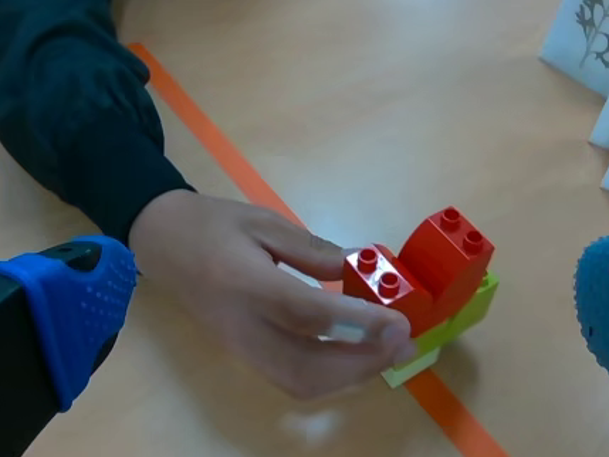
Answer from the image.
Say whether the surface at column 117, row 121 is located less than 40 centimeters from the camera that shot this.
yes

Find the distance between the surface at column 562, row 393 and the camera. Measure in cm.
Approximately 30.7 centimeters.

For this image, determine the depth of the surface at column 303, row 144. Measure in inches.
The camera is 16.9 inches from the surface at column 303, row 144.

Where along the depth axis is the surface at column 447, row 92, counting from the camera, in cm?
It's about 47.0 centimeters away.

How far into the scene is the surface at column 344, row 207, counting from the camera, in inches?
Estimated at 15.4 inches.

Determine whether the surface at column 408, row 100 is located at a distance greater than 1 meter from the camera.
no

